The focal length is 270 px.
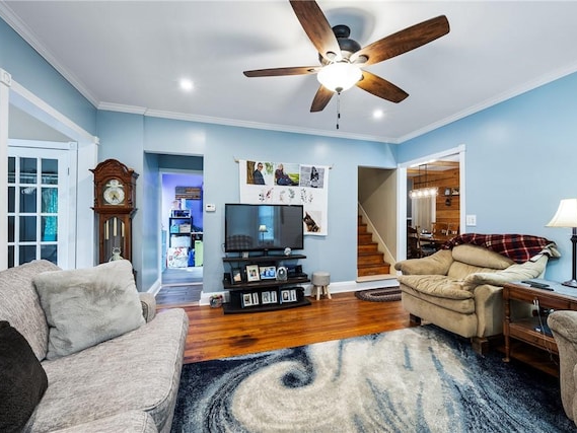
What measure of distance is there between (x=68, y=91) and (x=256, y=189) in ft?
6.98

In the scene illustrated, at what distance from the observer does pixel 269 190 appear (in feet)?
12.3

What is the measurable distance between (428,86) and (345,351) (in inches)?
105

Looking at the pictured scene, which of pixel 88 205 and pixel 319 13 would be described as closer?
pixel 319 13

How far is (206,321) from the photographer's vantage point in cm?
300

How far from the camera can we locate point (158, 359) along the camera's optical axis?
1.29 meters

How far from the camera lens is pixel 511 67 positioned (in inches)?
88.9

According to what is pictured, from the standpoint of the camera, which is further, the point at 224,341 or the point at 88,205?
the point at 88,205

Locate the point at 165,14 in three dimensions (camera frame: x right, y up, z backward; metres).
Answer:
(-0.80, 1.33, -1.78)

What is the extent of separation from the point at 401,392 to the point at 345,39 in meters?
2.37

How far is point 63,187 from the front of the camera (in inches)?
119

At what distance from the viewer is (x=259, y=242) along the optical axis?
11.8ft

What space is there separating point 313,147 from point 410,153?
1581 mm

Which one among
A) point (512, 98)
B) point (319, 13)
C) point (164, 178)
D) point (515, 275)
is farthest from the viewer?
point (164, 178)

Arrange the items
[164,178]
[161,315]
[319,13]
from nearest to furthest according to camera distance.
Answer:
[319,13] < [161,315] < [164,178]

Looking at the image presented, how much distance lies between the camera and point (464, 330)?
220 centimetres

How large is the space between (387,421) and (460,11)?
8.36 ft

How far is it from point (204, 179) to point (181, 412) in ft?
8.65

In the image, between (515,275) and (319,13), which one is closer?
(319,13)

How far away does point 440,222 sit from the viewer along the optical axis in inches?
271

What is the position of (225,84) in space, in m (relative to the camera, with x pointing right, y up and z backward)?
(-0.62, 1.32, -2.68)

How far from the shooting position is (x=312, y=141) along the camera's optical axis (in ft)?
13.2

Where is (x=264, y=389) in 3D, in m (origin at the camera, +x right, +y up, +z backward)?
(-0.16, -1.16, -1.78)
